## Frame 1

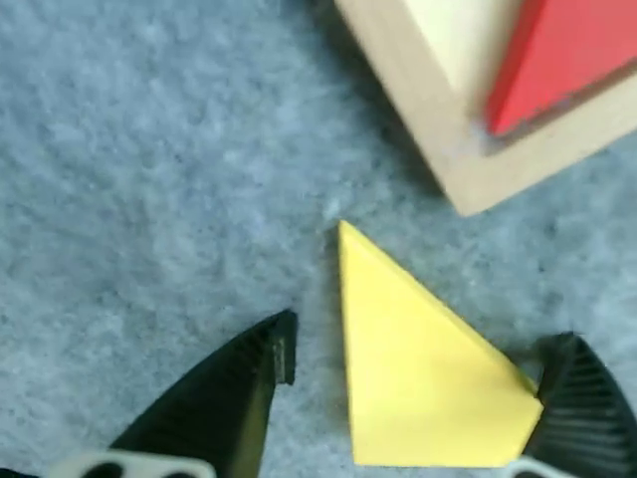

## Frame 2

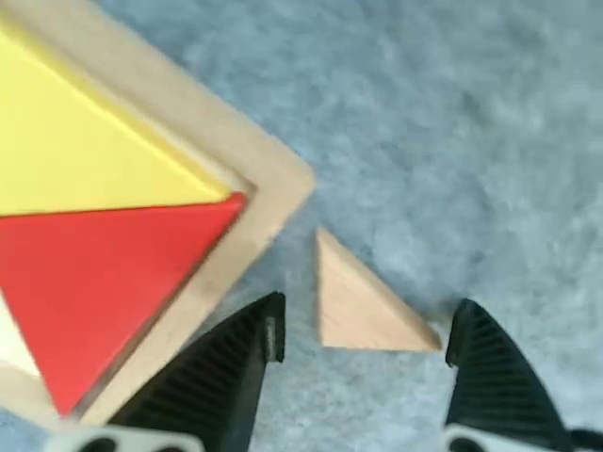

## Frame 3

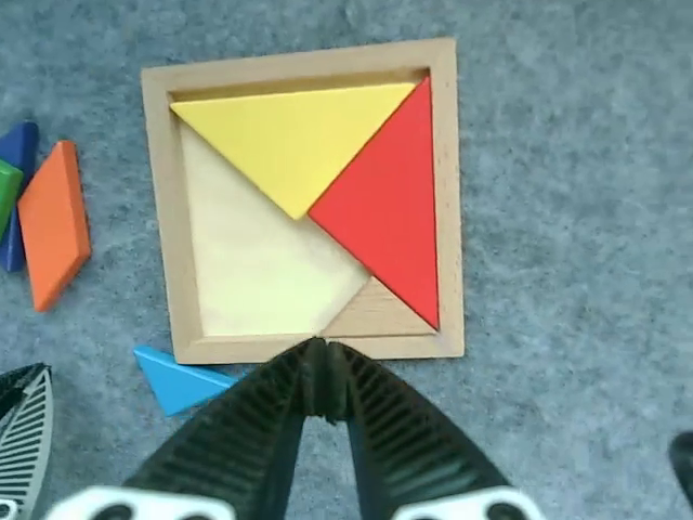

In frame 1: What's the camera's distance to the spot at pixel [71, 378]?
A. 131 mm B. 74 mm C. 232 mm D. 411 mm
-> A
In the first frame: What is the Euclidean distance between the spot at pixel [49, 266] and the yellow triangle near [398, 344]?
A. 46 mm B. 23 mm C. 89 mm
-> C
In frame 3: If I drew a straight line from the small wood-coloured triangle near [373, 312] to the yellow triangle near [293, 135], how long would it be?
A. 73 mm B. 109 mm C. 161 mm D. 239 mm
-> A
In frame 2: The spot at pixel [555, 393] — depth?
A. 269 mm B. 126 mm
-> B
